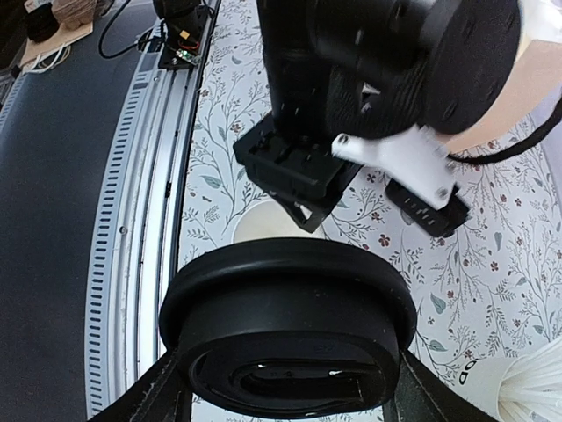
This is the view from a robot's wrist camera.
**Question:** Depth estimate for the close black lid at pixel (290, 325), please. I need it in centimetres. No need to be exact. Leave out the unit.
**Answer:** 6

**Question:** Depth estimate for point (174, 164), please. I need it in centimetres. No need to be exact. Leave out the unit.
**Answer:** 42

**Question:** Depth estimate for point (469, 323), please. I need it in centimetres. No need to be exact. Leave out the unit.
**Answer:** 36

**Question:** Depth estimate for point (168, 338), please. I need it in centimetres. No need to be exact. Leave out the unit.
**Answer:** 9

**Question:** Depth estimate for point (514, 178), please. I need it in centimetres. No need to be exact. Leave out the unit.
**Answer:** 44

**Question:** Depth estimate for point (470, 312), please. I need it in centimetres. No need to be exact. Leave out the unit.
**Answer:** 36

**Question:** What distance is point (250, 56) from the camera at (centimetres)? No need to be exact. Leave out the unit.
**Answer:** 50

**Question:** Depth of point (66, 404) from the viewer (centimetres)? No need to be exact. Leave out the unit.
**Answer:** 29

